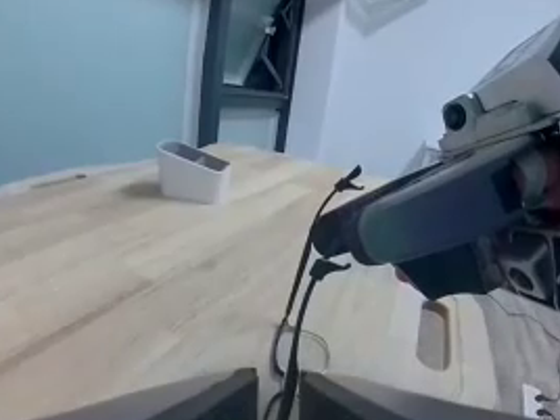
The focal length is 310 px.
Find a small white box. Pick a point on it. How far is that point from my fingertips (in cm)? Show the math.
Where the fingertips would meet: pixel (298, 365), depth ≈ 11.0 cm
Small white box: pixel (195, 174), depth ≈ 54.3 cm
Ahead = object depth − fingertip depth = 54.3 − 11.0 = 43.3 cm
Right of the fingertips ≈ -15.2 cm
Down from the fingertips ≈ -13.5 cm
Distance = √(ahead² + right² + down²) = √(43.3² + (-15.2)² + (-13.5)²) = 47.8 cm
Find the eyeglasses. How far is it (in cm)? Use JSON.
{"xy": [281, 383], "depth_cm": 22.7}
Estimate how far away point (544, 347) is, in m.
0.285
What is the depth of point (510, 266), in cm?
16.1
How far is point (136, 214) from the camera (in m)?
0.477
